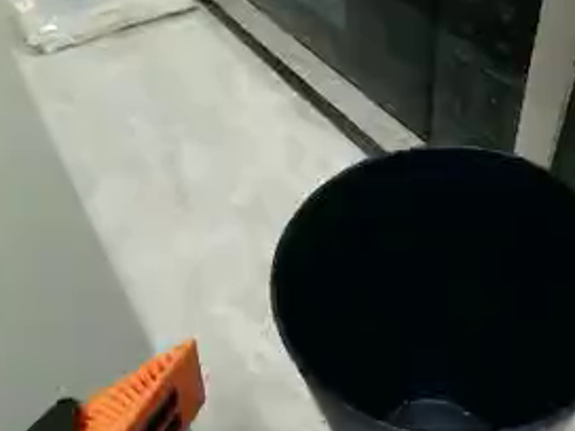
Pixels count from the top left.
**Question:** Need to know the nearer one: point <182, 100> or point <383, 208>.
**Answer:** Point <383, 208>.

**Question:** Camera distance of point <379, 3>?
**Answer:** 277 millimeters.

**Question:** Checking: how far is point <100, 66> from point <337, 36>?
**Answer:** 297 millimeters.

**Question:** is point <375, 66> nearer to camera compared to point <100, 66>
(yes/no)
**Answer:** Yes.

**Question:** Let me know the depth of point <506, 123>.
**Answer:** 225 millimeters.

